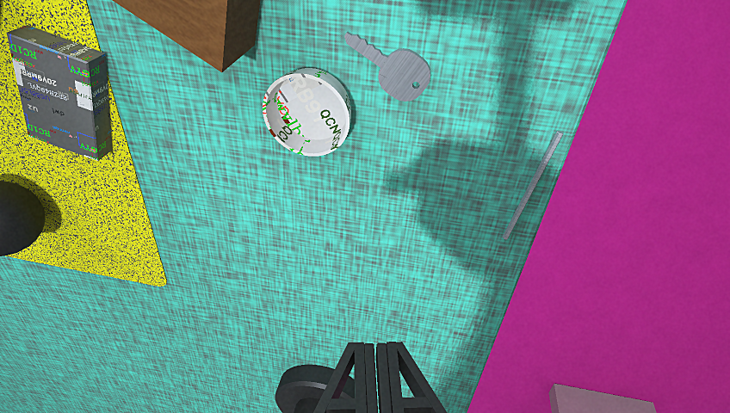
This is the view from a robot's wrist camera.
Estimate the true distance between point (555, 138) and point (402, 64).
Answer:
0.09 metres
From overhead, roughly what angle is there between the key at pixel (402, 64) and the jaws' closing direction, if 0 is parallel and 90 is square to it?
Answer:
31 deg
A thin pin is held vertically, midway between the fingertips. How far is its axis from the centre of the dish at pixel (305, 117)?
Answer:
0.07 metres
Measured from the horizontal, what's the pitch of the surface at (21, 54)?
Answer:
0 deg
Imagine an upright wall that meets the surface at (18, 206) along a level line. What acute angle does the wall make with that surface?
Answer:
2 deg
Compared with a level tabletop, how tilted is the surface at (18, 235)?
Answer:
66 deg
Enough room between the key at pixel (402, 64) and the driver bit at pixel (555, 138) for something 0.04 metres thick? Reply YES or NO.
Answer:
YES
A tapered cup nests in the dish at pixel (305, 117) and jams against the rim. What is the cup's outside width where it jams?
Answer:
0.05 metres
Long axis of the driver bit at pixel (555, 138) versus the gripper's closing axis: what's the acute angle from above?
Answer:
81 deg
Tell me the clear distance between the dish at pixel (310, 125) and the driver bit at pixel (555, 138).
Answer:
0.11 metres
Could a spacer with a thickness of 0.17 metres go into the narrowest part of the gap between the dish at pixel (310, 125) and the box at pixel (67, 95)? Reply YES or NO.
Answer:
NO
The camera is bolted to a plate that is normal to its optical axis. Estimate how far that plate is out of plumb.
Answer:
52 deg
